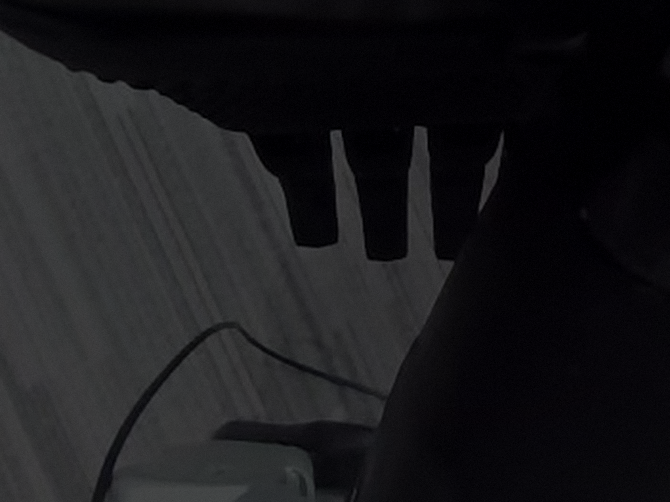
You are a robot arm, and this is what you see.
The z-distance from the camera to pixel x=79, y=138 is 0.694 m.
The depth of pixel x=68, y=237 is 0.691 m.
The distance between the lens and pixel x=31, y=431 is 0.679 m.
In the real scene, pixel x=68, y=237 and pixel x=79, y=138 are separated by 0.108 m, point to point.
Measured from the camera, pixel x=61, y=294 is 0.685 m away.
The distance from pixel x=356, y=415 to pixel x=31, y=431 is 0.339 m.
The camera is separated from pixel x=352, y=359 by 0.664 m.
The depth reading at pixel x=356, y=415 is 0.658 m.
